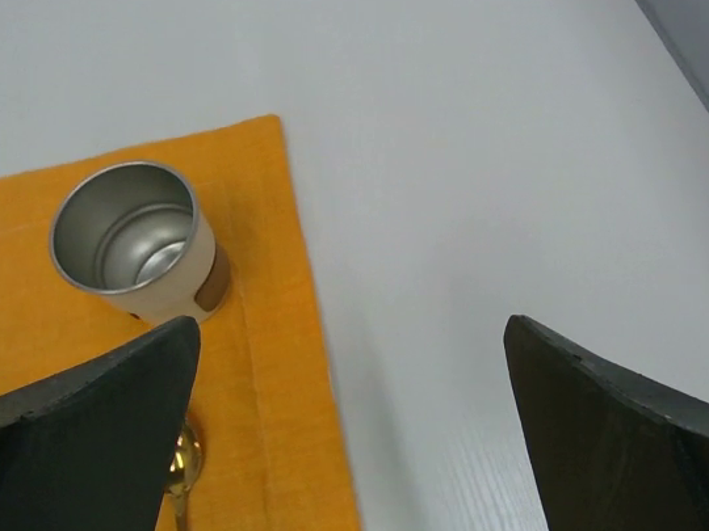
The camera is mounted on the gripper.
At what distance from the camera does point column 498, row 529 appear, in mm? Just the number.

271

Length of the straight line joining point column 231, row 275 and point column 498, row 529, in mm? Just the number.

216

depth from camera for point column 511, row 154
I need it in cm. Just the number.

36.3

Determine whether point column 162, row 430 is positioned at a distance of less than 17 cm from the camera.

yep

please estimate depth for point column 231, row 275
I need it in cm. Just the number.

33.8

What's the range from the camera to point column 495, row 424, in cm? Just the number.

29.2

